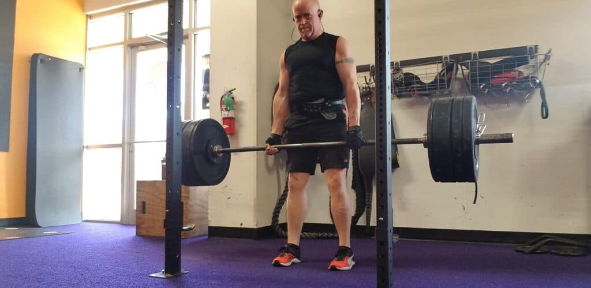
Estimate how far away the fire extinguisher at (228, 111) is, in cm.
354.3
